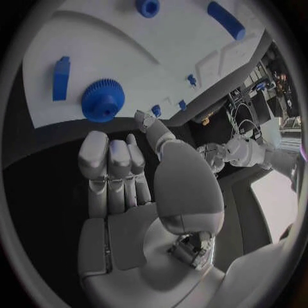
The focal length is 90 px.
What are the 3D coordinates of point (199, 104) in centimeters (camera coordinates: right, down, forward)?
(25.1, -20.6, 38.8)

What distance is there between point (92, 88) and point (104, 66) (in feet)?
0.080

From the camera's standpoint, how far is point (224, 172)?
2175 mm

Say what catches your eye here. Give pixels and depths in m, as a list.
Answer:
- blue toothed gear [102,99]: 0.087 m

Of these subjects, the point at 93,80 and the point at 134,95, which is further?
the point at 134,95

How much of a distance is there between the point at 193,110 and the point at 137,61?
0.465 meters

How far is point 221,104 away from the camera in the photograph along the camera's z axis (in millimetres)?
955

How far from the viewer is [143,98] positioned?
6.06 inches

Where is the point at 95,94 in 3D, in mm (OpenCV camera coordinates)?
(-64, -55, 80)

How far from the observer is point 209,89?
0.250 m

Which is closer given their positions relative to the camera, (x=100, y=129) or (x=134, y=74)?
(x=134, y=74)

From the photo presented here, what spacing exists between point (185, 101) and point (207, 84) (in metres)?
0.086

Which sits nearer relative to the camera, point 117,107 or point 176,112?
point 117,107

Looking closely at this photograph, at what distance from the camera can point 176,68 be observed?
116mm

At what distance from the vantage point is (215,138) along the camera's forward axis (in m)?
2.113

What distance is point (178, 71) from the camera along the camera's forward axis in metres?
0.122

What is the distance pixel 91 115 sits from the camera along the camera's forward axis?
98mm
